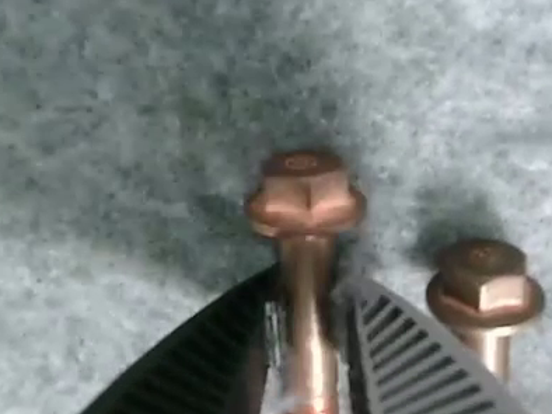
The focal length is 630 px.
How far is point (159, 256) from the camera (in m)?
0.116
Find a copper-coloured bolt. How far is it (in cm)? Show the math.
Location: (482, 292)
Edges: (435, 276), (528, 322)
Span in the image = √((528 − 435)² + (322 − 276)²) = 104 px
Physical span ≈ 1.7 cm
Distance = focal length × physical span / span in the image = 630 × 1.7 / 104 = 10.3 cm
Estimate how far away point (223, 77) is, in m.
0.106
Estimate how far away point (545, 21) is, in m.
0.104
